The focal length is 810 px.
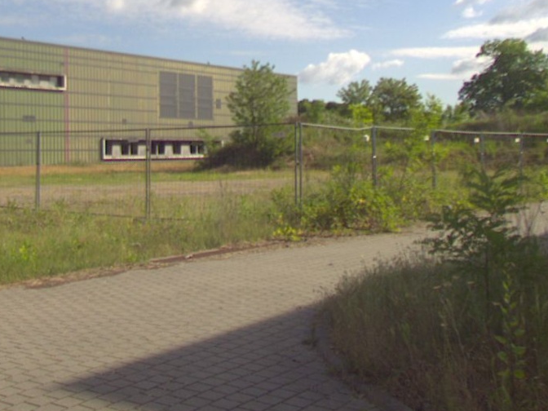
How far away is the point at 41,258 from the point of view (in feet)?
33.6

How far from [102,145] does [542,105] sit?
1609 inches

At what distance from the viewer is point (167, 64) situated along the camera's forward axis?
76.2m

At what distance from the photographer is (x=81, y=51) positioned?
6615cm

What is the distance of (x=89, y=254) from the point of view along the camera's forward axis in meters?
10.5

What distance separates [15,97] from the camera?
60116 millimetres

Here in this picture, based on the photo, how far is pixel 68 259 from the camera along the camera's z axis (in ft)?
33.3

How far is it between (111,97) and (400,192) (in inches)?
2152

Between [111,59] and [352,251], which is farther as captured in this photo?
[111,59]

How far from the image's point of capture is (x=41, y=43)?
6211 cm

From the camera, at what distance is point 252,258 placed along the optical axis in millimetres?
11099

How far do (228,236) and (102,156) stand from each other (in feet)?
189

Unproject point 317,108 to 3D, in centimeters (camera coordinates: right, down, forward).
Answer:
(346, -782, 6849)

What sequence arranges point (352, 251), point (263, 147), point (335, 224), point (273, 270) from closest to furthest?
point (273, 270) → point (352, 251) → point (335, 224) → point (263, 147)

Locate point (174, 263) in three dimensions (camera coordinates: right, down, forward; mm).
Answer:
(-1282, 725, 10400)

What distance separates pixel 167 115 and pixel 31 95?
17.3 meters

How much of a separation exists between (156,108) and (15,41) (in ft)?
58.4

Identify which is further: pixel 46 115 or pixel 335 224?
pixel 46 115

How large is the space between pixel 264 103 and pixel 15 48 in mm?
19705

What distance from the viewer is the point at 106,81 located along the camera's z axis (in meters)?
68.9

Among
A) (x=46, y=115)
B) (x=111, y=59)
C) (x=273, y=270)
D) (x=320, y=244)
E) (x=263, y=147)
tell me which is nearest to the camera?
(x=273, y=270)

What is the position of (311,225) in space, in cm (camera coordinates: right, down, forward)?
(61, 33, 1451)

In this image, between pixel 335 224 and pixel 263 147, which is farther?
pixel 263 147
